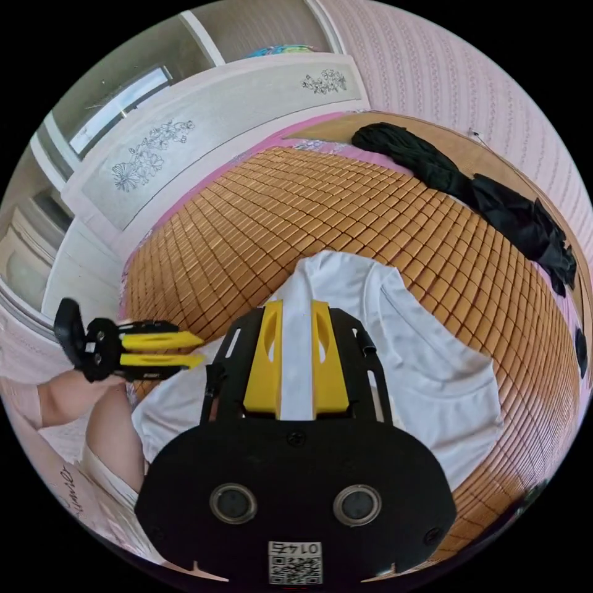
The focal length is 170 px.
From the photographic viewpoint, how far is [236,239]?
1.111 feet

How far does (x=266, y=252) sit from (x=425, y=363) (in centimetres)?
29.6

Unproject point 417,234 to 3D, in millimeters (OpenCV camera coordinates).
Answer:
(204, -115, 238)

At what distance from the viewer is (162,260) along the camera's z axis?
0.409 m

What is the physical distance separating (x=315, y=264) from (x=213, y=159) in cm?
75.7

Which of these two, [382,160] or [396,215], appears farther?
[382,160]

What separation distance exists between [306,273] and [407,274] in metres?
0.149

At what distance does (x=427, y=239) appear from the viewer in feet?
0.755

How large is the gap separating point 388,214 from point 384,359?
25.2cm

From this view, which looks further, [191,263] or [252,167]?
[252,167]

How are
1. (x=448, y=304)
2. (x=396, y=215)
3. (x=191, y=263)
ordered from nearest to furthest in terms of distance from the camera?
(x=448, y=304) → (x=396, y=215) → (x=191, y=263)

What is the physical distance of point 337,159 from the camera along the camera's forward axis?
0.395 m

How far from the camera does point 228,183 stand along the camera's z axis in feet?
1.606

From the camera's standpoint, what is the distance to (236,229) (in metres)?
0.355

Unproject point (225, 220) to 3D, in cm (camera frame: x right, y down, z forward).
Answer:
(-17.7, -20.4, 38.4)

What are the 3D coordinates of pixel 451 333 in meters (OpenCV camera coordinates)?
(0.203, 0.041, 0.171)

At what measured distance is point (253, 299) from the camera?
265 millimetres

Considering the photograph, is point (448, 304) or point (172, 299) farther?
point (172, 299)

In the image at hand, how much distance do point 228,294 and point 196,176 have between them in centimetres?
67.7

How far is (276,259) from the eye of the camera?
0.941 feet

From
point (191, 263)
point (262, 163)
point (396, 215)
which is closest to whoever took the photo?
point (396, 215)

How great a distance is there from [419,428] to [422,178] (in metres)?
0.494

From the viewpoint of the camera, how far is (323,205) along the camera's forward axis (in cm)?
31.5
